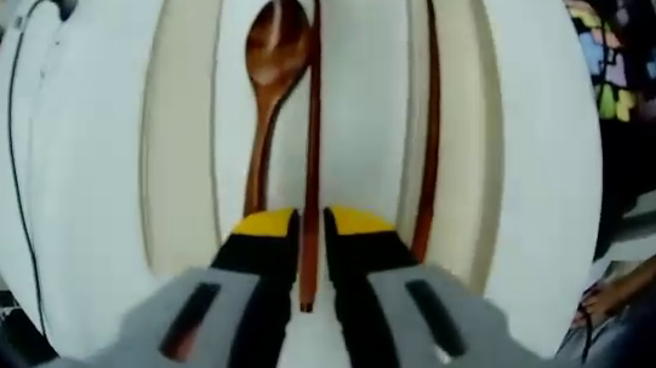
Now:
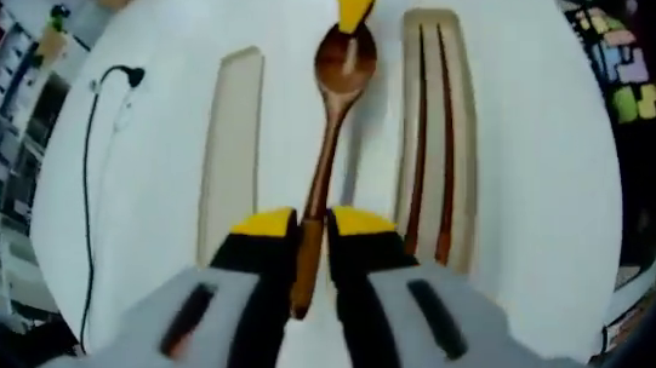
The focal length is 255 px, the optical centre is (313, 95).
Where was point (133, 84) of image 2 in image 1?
[64, 17]
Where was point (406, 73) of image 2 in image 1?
[410, 14]
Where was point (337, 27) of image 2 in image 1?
moved
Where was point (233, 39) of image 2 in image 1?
out of view
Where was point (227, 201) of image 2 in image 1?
[174, 167]
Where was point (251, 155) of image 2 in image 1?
[205, 103]
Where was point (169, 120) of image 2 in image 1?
[100, 58]
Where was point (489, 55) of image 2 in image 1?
[495, 15]
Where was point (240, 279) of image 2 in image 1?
on the gripper
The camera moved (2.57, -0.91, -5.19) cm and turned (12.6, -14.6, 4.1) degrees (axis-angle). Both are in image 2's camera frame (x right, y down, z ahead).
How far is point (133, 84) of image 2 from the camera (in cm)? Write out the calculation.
Match in image 1: (64, 17)
Lens distortion: too large to triangulate
Depth ≈ 33.6 cm
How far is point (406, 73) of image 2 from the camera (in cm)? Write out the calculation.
Match in image 1: (410, 14)
Lens distortion: too large to triangulate
Depth ≈ 19.7 cm
